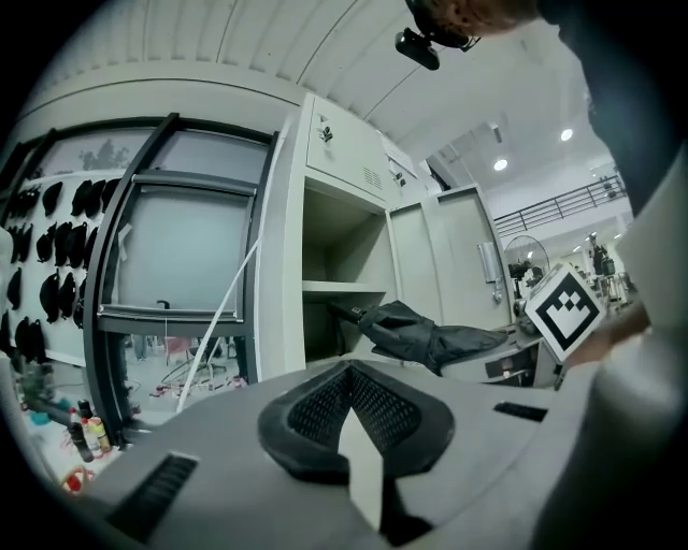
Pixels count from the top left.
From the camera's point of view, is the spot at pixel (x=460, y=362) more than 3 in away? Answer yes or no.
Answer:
yes
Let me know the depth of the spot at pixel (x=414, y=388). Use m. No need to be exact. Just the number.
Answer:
0.07
